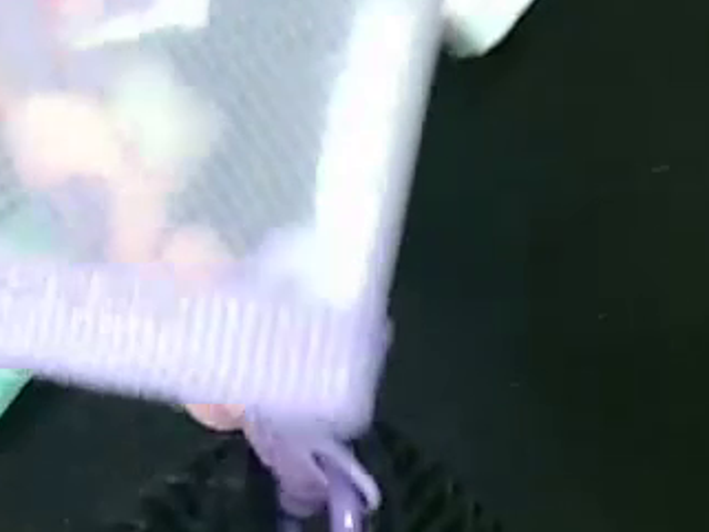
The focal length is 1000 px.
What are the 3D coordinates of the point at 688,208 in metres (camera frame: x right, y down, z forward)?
(0.068, -0.012, 0.205)

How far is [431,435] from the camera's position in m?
0.205

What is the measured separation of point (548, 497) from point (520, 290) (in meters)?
0.046

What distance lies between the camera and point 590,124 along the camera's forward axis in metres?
0.199

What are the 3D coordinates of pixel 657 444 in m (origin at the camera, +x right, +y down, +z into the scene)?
(0.065, 0.039, 0.213)

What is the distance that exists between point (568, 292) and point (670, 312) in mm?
23

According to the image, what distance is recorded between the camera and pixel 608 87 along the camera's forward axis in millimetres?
198

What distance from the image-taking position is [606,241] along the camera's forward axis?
0.204 meters

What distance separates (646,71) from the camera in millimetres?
199

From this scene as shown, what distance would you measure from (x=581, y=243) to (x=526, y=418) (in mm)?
38

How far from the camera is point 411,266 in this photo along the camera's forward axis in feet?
0.652

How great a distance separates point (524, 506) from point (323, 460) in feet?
0.336

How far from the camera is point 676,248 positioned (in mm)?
206

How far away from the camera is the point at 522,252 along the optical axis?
20.2 cm

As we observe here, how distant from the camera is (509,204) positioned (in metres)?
0.199

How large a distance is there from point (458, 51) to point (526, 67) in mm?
14

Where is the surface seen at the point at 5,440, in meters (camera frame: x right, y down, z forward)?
(-0.067, 0.034, 0.193)

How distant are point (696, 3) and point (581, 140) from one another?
0.034m
